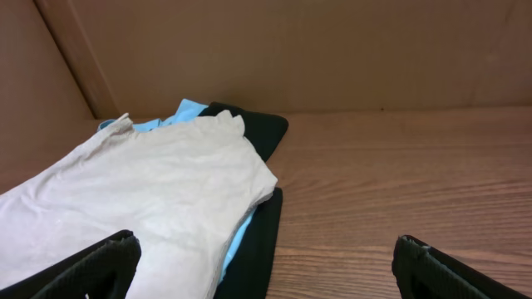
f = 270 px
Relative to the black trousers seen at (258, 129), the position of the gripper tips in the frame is lower.
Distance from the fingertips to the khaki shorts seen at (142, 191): 11.1 inches.
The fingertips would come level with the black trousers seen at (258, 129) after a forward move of 16.4 inches.
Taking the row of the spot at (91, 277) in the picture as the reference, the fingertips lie above it.
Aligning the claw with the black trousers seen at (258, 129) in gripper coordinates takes 0.6 inches left and 4.8 inches down.
